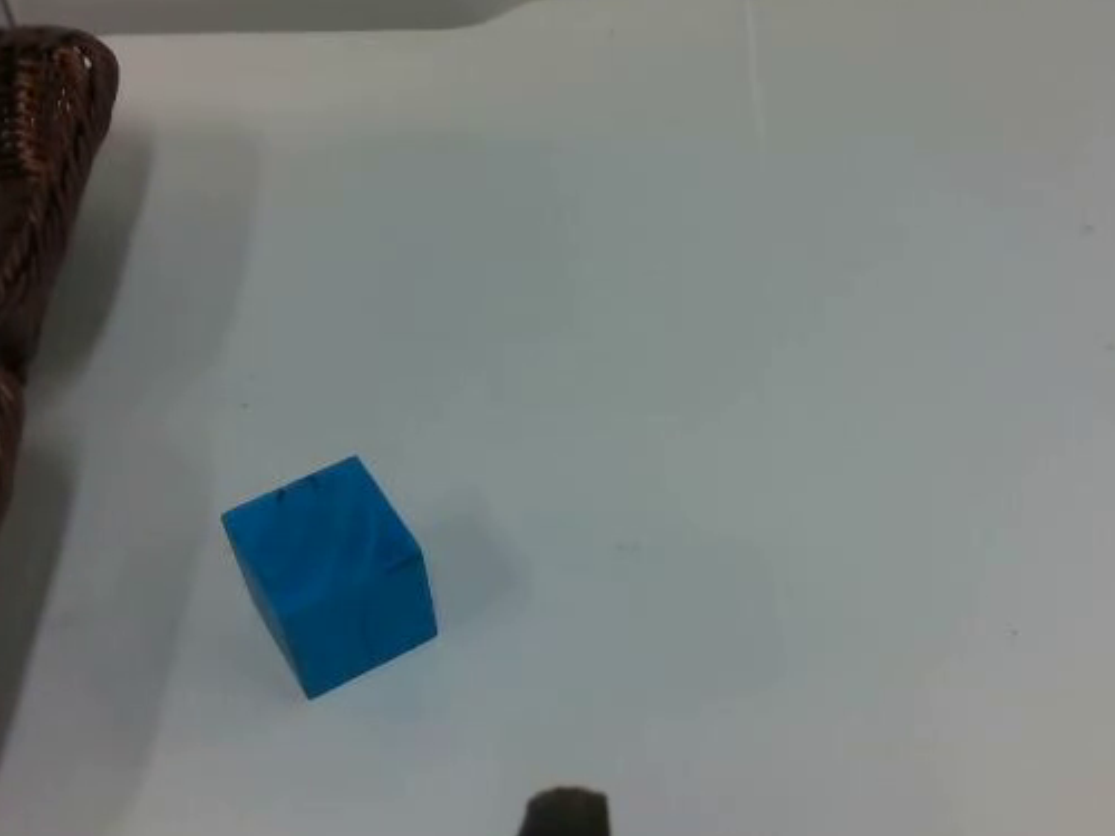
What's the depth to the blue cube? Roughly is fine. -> 43 cm
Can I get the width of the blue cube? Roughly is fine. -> 5 cm
